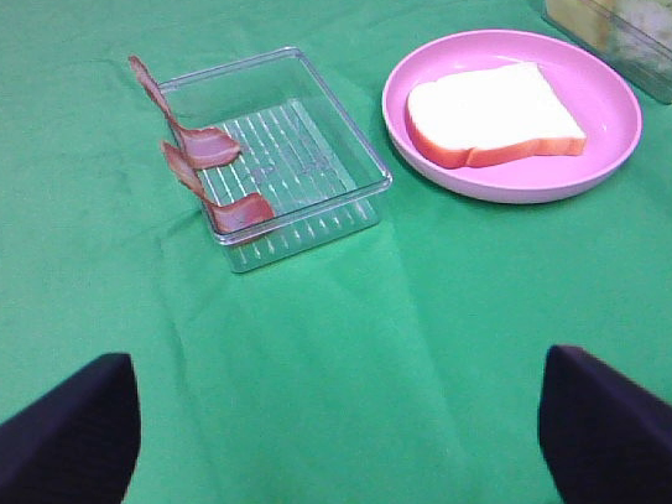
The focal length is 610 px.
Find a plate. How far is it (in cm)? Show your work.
Pixel: (593, 92)
Edges: (384, 116), (640, 116)
Span in the image = 640 - 384 = 256 px
Real span ≈ 20.7 cm
Depth = focal length · real span / span in the image = 610 · 20.7 / 256 = 49.3 cm
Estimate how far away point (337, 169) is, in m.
0.510
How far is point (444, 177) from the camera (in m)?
0.468
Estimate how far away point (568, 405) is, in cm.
10.8
